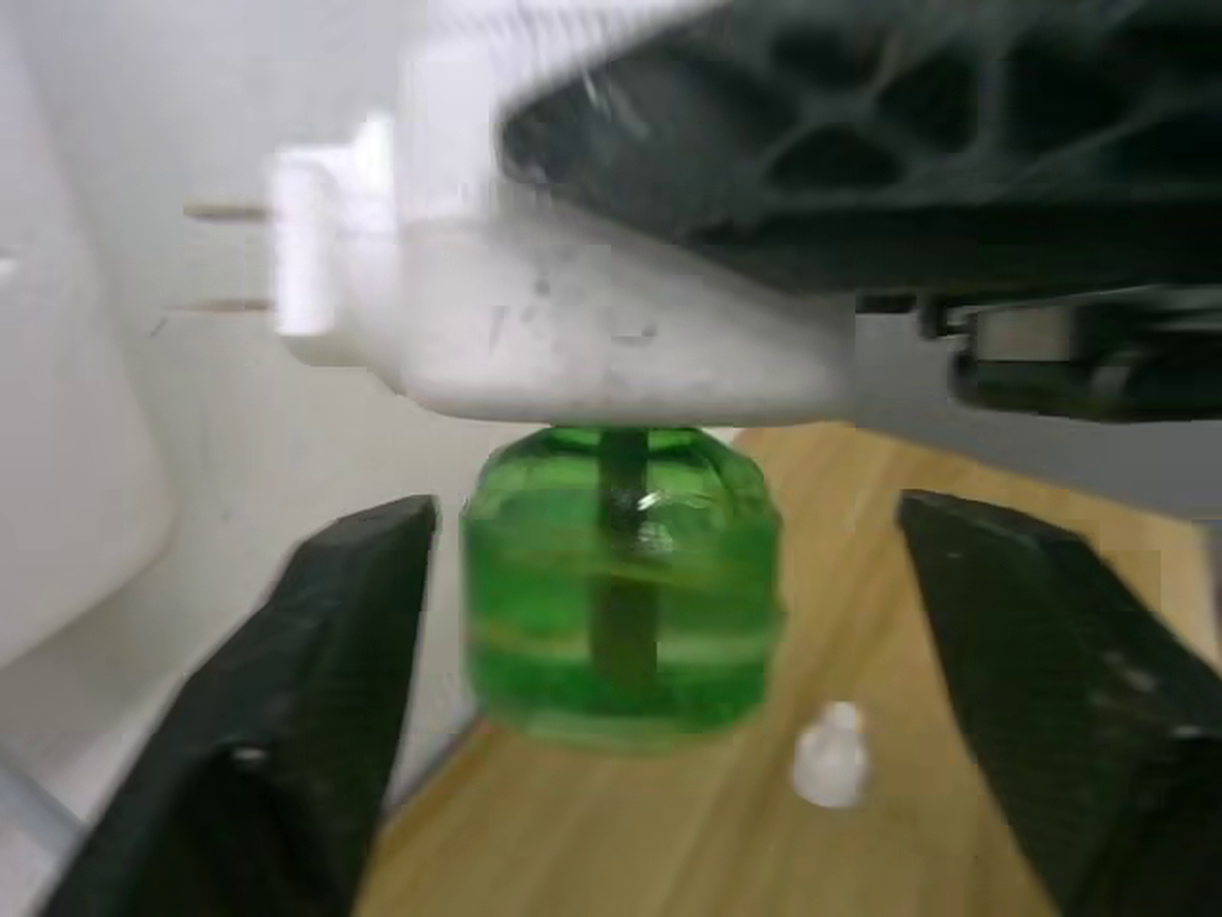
Distance (the green liquid bottle @ (623,581), the small white cap @ (829,751)) (inches):
10.6
the small white cap @ (829,751) width (real) (inches):
1.2
the small white cap @ (829,751) span (inches):
1.7
the green liquid bottle @ (623,581) z distance from camera (inches):
3.2
